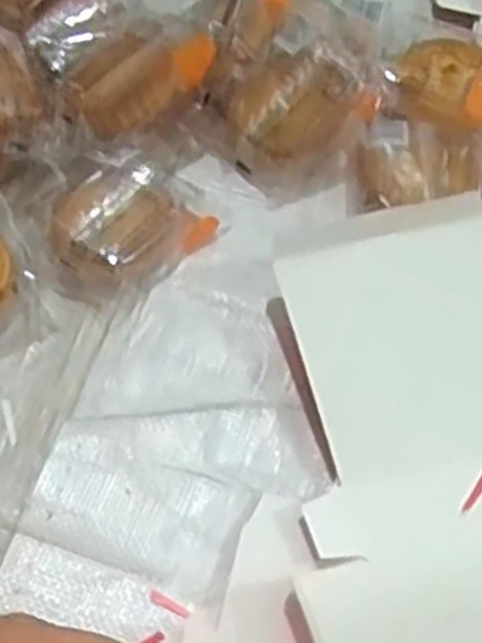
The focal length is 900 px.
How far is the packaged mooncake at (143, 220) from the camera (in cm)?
52.5
